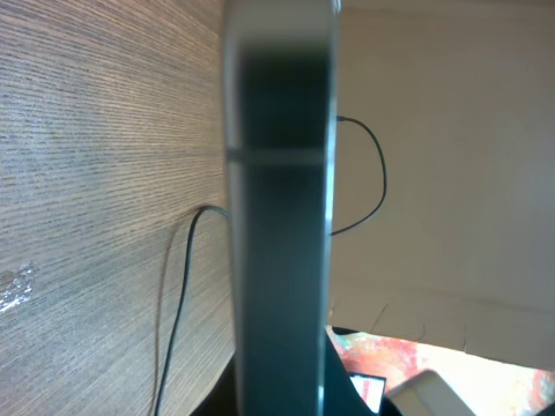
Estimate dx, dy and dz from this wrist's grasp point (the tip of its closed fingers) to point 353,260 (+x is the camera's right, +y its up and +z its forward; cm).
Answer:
(17.5, -8.9, 77.4)

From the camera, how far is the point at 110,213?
0.703 feet

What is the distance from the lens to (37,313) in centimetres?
17.6

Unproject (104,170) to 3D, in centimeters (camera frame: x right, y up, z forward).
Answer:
(-9.2, 2.0, 20.3)

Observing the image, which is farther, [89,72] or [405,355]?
[405,355]

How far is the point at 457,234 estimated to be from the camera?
2.640 ft

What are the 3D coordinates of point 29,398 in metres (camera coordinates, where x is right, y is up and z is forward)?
(-0.118, -0.091, 0.180)

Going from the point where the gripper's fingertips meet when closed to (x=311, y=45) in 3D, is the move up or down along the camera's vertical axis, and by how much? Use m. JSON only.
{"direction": "up", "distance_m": 0.054}

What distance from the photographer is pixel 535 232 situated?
76.9 centimetres

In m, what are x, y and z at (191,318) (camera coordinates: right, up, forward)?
(-0.080, -0.103, 0.352)

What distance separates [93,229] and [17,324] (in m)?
0.056

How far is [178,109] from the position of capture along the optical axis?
10.46 inches

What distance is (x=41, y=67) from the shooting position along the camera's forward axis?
15.5cm

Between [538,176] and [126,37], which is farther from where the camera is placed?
[538,176]

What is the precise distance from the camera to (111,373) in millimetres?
242

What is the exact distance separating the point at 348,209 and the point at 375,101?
24.5 cm

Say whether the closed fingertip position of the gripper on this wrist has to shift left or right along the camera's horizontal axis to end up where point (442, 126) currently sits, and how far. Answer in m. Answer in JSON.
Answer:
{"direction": "right", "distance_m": 0.344}

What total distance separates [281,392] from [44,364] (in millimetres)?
179

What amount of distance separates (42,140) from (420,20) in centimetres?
79.2

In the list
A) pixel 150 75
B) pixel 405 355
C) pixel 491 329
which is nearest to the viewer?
pixel 150 75

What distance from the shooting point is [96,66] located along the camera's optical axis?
185 mm

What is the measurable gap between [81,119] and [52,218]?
49 mm

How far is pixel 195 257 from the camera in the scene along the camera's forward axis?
337mm

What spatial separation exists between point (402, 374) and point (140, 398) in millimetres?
2196

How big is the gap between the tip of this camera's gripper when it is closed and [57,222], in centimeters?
13.6

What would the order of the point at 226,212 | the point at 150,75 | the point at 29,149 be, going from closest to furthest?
the point at 29,149
the point at 150,75
the point at 226,212
